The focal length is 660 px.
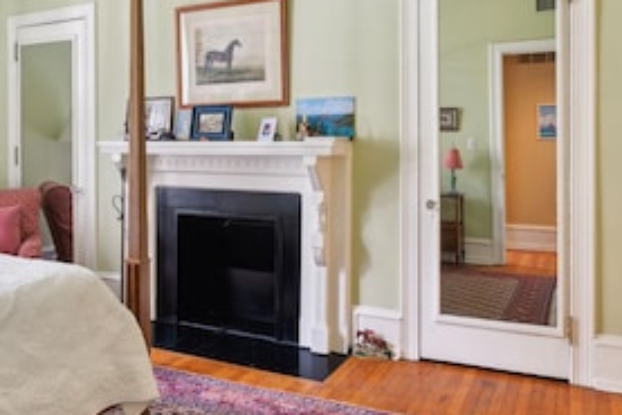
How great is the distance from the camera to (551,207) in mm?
3516

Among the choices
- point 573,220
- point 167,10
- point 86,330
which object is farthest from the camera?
point 167,10

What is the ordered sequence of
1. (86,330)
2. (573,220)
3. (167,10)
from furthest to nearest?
(167,10) > (573,220) > (86,330)

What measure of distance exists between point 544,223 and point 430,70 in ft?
3.07

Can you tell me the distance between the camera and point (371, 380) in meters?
3.43

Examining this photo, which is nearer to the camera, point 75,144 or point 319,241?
point 319,241

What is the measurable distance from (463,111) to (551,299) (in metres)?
1.00

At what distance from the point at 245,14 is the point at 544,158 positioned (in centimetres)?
180

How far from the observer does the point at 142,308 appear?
2.55 metres

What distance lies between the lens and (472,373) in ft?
11.8

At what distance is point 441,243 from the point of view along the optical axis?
3701 mm

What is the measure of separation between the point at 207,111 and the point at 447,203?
1477 mm

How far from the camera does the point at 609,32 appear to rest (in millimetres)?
3320

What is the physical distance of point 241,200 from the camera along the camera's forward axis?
12.9 ft

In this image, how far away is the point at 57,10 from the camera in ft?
14.6

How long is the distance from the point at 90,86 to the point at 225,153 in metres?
1.30

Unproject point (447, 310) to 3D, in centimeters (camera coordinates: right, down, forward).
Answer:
(67, 52, 370)

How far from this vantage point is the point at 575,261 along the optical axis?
3459mm

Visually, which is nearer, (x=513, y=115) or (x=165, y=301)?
(x=513, y=115)

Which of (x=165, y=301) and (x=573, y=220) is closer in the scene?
(x=573, y=220)

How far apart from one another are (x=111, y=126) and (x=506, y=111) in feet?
8.10

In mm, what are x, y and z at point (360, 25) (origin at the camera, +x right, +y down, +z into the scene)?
(252, -1014, 3720)

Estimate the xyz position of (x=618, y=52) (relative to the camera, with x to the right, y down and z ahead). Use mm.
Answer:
(1361, -723, 3317)
